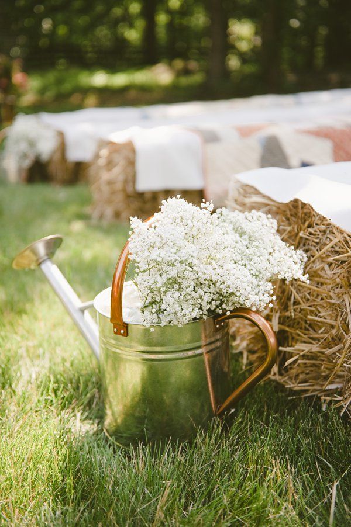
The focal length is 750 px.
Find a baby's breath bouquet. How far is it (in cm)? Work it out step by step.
Position in the image: (206, 261)
Edges: (136, 266), (305, 256)
Size in pixels = sqrt((305 - 136)**2 + (266 - 256)**2) = 169 px
True size ~ 22.7 cm
Distance from the camera = focal length * true size / size in pixels = 750 * 22.7 / 169 = 100.7 cm
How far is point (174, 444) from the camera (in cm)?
107.2
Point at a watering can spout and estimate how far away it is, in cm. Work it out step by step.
Position in the image: (59, 284)
Edges: (32, 243), (97, 358)
Size in pixels = sqrt((97 - 32)**2 + (358 - 243)**2) = 132 px
True size ~ 21.1 cm
Distance from the camera = focal length * true size / size in pixels = 750 * 21.1 / 132 = 119.9 cm
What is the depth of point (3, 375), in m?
1.25
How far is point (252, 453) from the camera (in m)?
1.05
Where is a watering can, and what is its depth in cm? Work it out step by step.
Position in the image: (152, 359)
Edges: (14, 258), (225, 410)
Size in pixels = sqrt((225 - 14)**2 + (410 - 258)**2) = 260 px
True size ~ 36.5 cm
Distance from the camera = focal length * true size / size in pixels = 750 * 36.5 / 260 = 105.3 cm
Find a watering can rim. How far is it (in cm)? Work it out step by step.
Position in the image: (105, 308)
Edges: (93, 300), (219, 315)
Size in pixels = sqrt((219 - 93)**2 + (315 - 300)**2) = 127 px
True size ~ 18.3 cm
Distance from the camera = focal length * true size / size in pixels = 750 * 18.3 / 127 = 108.1 cm
